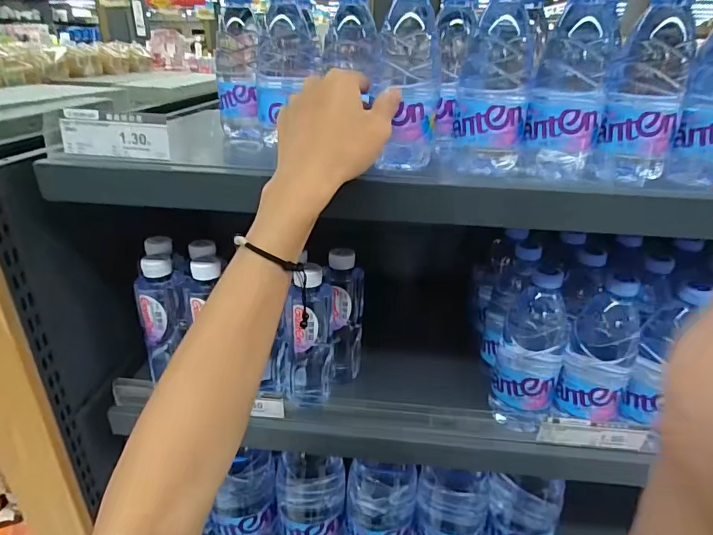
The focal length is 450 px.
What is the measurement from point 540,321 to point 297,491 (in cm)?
41.1

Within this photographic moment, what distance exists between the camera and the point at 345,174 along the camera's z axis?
330 mm

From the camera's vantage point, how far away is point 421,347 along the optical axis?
77.2cm

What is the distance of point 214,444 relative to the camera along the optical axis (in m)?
0.30

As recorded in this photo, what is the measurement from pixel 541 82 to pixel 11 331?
0.55 meters

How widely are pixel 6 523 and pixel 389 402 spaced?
25.03 inches

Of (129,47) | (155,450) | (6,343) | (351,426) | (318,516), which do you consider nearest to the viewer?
(155,450)

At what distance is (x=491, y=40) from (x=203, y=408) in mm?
368

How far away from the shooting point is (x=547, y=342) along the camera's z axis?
0.49 metres

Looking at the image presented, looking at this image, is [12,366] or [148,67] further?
[148,67]

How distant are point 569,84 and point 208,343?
359 mm

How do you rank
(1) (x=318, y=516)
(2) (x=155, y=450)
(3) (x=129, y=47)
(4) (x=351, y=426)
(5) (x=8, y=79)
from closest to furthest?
(2) (x=155, y=450) < (4) (x=351, y=426) < (1) (x=318, y=516) < (5) (x=8, y=79) < (3) (x=129, y=47)

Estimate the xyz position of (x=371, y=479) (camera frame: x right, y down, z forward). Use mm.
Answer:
(20, 291, 620)

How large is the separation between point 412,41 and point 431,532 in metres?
0.62

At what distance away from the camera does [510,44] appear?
1.249 feet

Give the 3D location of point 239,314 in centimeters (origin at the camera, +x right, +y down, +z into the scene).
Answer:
(-8.0, 3.2, 30.6)

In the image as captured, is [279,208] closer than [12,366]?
Yes

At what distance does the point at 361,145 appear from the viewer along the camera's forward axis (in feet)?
1.10

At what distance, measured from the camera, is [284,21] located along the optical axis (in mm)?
453

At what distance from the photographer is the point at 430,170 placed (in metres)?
0.44

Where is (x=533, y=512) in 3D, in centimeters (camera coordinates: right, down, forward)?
(25.5, 35.3, 65.0)

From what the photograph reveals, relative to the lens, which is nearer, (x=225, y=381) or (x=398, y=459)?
(x=225, y=381)

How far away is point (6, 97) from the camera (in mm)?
697
